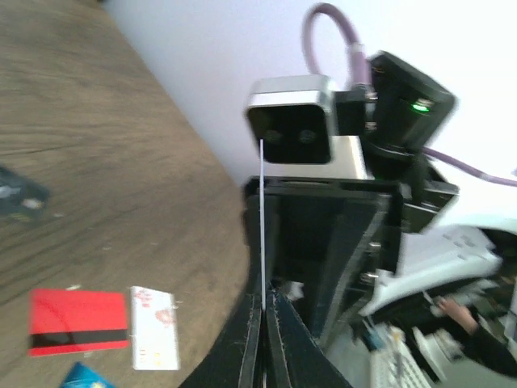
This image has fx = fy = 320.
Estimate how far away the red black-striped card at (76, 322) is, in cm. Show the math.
Actual span ≈ 8.5 cm
Endpoints: (30, 322), (127, 322)
Apparent span = 127 - 30 = 97 px
Distance from the camera = focal length * actual span / apparent span = 320 * 8.5 / 97 = 28.0 cm
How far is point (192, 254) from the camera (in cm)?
46.1
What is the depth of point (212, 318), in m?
0.417
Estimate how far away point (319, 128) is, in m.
0.159
